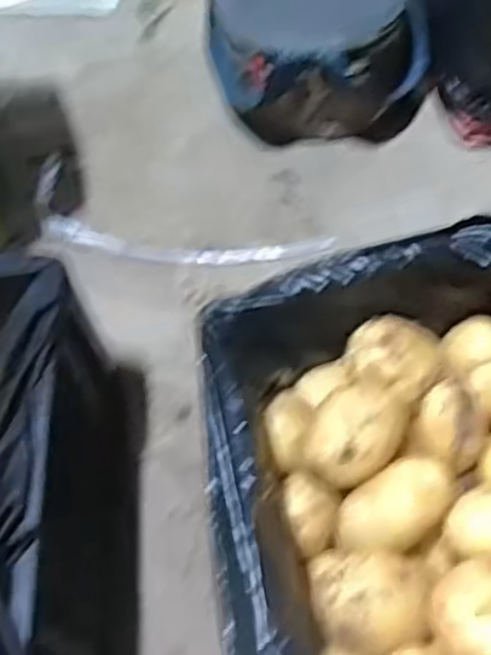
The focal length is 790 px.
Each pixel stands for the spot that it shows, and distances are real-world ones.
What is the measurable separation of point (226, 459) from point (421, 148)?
64.5 centimetres

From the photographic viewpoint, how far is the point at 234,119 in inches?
43.41

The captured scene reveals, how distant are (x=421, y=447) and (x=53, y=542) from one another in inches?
11.85

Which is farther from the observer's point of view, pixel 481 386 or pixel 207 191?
pixel 207 191

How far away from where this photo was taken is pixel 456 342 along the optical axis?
66.8cm

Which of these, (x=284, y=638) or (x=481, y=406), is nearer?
(x=284, y=638)

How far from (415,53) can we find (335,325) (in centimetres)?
56.3

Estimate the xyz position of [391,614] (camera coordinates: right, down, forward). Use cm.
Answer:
(9.5, 18.7, 50.8)

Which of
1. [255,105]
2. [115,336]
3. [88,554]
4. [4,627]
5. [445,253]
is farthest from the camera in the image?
[255,105]

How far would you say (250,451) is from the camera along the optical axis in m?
0.53

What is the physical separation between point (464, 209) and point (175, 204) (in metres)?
0.38

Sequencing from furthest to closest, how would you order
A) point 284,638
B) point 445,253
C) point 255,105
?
point 255,105 > point 445,253 > point 284,638

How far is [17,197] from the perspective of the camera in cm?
105.8

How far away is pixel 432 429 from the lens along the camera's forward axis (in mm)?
587

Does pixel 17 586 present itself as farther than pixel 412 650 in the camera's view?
Yes

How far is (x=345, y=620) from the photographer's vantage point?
0.51 meters

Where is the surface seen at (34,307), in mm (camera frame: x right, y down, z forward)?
(-177, -17, 678)

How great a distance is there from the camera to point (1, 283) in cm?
78.6

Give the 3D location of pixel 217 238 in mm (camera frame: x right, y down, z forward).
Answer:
(-35, -115, 1024)

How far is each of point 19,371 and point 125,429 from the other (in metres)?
0.22

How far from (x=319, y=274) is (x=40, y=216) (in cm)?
54.0

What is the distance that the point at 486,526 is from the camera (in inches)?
20.98

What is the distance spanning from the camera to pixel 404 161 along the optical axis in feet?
3.38
